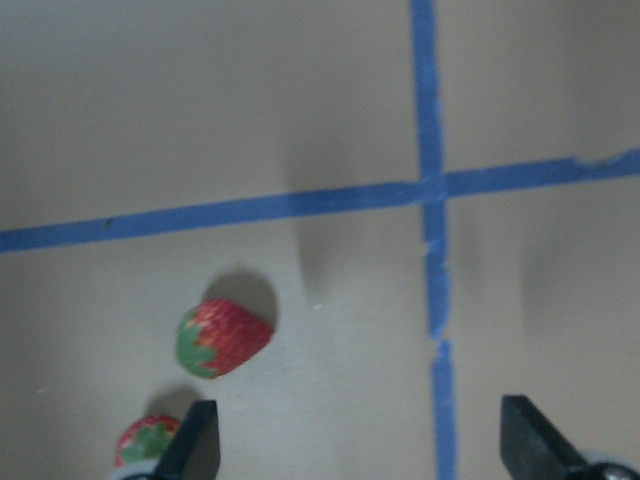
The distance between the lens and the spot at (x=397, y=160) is 7.5 inches.
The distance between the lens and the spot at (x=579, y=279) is 7.6 inches.
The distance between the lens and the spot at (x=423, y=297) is 7.9 inches.
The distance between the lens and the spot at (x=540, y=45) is 7.0 inches.
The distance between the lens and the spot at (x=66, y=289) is 8.5 inches.
